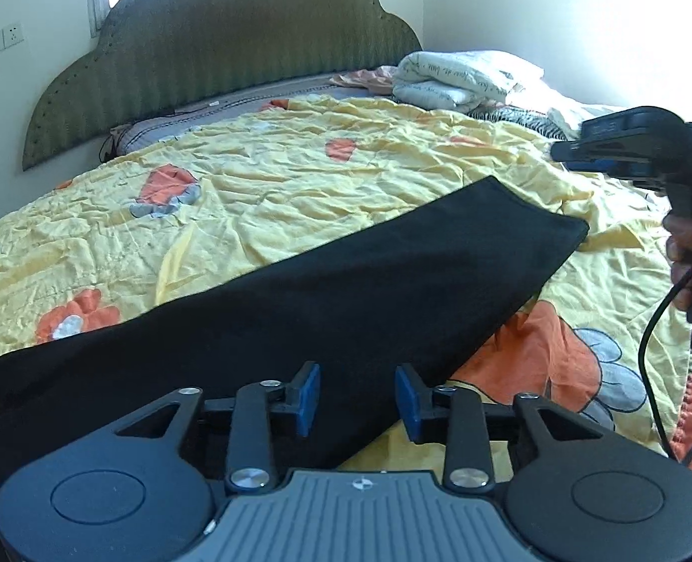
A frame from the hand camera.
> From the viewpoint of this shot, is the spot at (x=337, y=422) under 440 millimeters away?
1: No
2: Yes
2
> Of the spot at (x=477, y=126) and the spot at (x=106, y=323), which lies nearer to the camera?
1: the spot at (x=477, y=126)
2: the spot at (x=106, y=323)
2
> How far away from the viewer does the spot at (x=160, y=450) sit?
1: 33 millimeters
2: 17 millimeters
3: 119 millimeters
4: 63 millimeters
4
